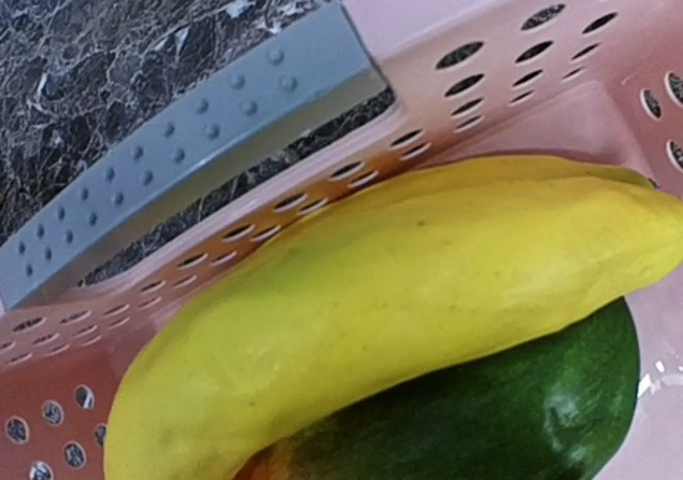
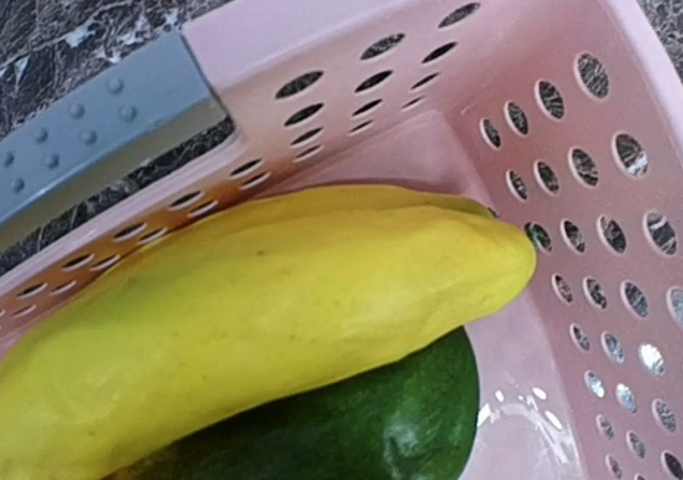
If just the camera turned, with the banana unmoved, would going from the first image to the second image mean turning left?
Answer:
no
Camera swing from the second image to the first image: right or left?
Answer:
left
